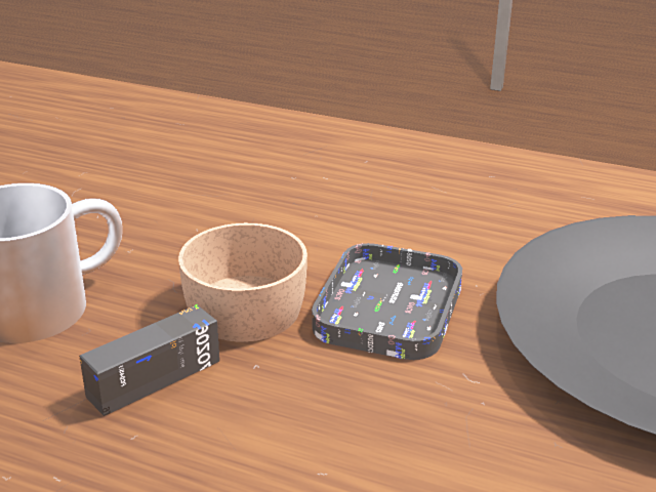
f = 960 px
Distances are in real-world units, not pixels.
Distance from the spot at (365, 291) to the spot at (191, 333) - 15cm
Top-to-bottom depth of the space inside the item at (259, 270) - 4cm
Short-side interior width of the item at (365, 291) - 8cm
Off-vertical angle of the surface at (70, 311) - 0°
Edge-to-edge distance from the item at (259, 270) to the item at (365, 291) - 1cm
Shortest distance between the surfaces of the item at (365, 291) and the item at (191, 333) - 7cm
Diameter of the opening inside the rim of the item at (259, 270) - 8cm
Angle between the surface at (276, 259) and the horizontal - 83°
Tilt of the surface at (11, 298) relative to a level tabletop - 90°
